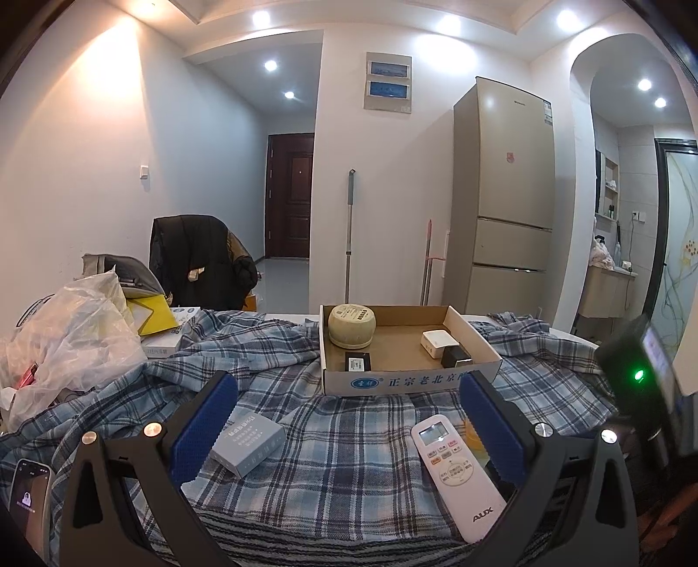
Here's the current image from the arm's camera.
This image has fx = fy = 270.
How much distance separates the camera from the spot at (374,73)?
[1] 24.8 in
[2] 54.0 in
[2] 54.0 in
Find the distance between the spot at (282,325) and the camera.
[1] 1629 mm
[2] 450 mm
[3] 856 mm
[2] 450 mm
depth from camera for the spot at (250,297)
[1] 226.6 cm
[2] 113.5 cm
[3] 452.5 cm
[1] 226.6 cm
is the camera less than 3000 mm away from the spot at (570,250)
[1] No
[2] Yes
[2] Yes
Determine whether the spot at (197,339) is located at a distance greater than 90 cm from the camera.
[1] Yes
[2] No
[2] No
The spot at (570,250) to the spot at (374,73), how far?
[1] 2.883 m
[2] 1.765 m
[2] 1.765 m
